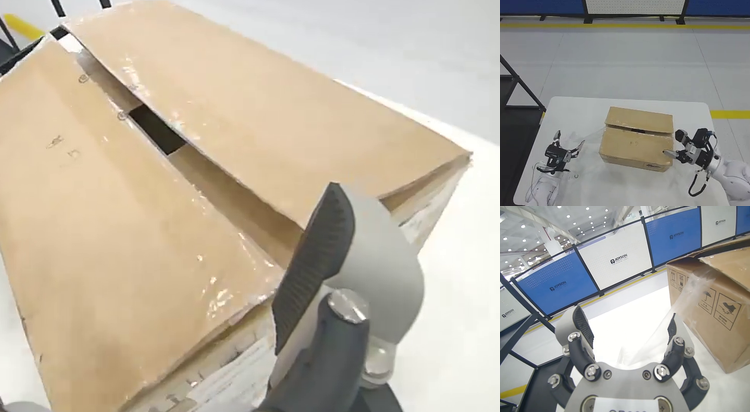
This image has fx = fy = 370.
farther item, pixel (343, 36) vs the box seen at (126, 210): Pixel (343, 36)
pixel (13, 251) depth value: 20cm
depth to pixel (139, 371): 16cm
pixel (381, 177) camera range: 20cm
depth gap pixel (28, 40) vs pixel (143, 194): 161cm
